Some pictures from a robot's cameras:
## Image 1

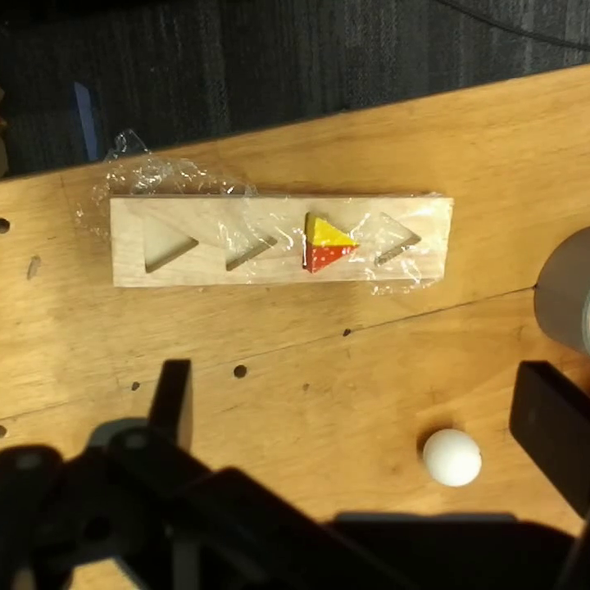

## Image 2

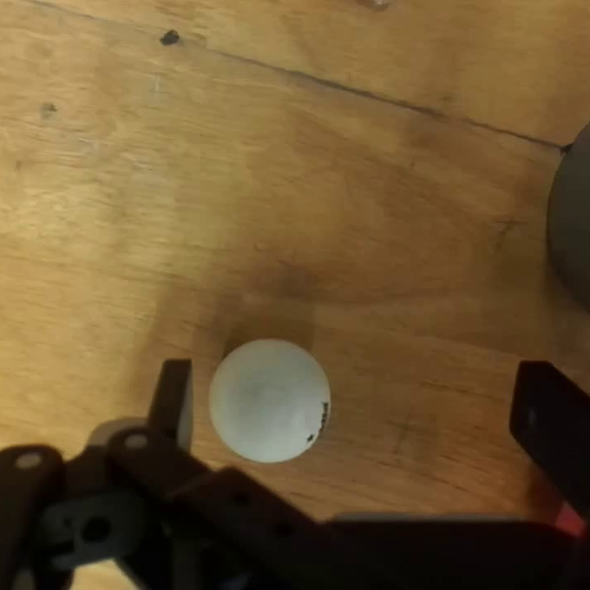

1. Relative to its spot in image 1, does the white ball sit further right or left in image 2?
left
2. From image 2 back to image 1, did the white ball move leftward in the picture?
no
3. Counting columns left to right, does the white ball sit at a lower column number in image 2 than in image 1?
yes
